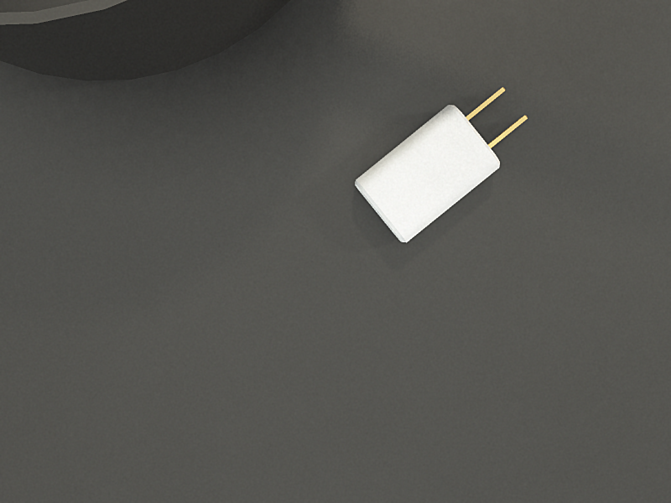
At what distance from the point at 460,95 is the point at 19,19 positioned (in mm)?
170

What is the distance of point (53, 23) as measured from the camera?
24.3cm

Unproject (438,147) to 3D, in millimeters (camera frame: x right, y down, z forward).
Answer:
(36, -36, 337)

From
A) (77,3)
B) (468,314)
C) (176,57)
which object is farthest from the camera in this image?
(468,314)

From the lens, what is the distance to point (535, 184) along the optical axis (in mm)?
356

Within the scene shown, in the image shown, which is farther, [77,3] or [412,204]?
[412,204]

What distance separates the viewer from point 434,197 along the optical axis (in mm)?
338

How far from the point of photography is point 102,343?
0.358 metres

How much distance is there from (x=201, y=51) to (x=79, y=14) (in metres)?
0.101

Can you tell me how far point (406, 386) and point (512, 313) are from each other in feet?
0.158

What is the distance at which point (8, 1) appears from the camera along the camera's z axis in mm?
350

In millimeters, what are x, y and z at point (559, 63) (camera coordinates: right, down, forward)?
(82, -69, 355)

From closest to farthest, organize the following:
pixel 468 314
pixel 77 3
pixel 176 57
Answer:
1. pixel 77 3
2. pixel 176 57
3. pixel 468 314

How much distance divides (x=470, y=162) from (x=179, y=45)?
107mm

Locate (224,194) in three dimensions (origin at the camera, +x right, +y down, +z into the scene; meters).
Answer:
(-0.041, -0.021, 0.356)

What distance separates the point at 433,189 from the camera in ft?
1.108

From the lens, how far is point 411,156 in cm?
33.8

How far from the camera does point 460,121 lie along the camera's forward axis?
33.7cm

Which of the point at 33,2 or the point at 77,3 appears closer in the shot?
the point at 77,3

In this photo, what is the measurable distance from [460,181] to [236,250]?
86 millimetres

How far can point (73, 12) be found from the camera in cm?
24.0

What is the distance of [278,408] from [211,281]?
0.054 m
